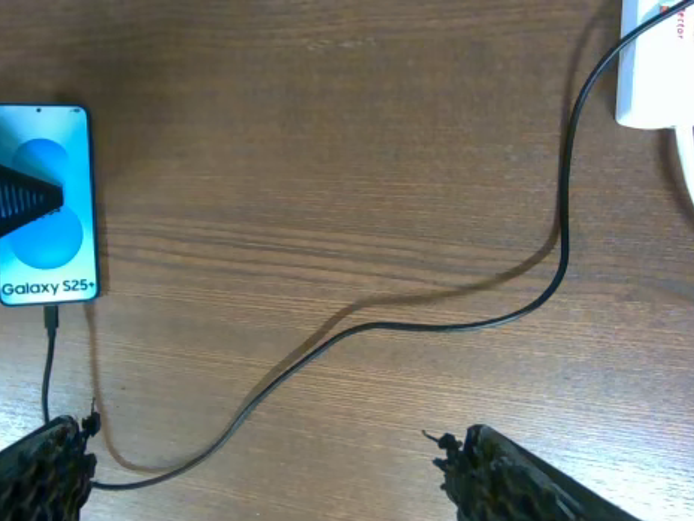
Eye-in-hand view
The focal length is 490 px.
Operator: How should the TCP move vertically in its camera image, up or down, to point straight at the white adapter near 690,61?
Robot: Needs to go up.
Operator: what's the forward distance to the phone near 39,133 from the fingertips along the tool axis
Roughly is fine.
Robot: The phone near 39,133 is 32 centimetres ahead.
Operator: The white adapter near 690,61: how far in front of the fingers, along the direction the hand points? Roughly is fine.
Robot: 23 centimetres along the approach axis.
